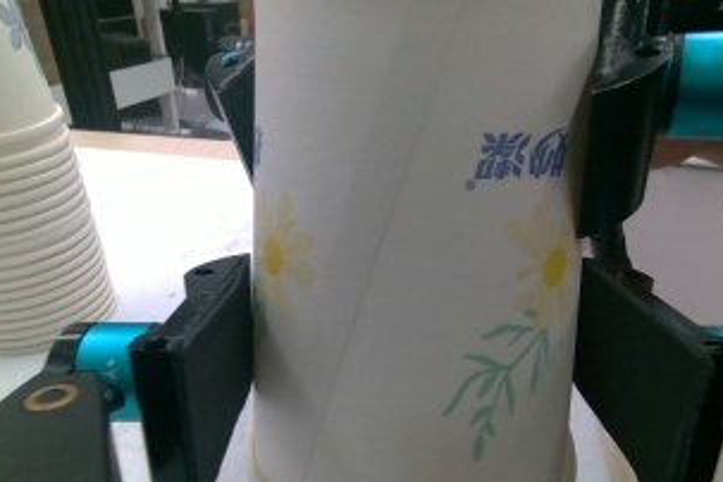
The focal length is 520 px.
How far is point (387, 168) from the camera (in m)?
0.067
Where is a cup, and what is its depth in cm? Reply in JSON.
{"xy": [416, 251], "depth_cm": 6.9}
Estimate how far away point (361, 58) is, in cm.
6.3
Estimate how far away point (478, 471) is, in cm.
8.0
